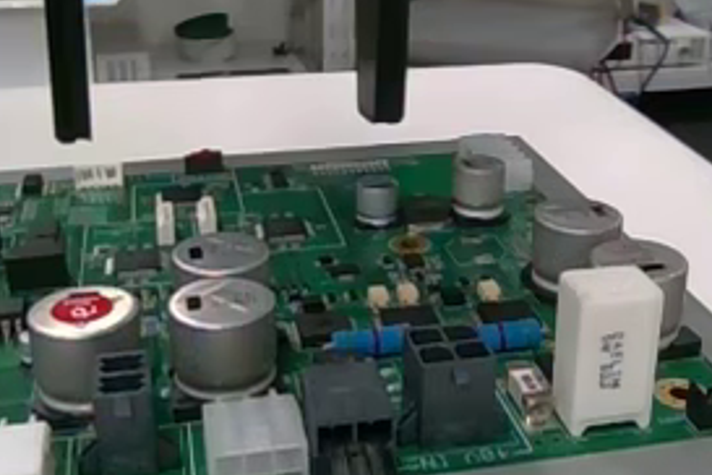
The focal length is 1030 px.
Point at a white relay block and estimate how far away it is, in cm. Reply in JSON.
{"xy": [606, 337], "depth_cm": 15.6}
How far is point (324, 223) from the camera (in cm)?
23.9
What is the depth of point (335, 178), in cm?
26.3
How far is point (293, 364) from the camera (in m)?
0.181
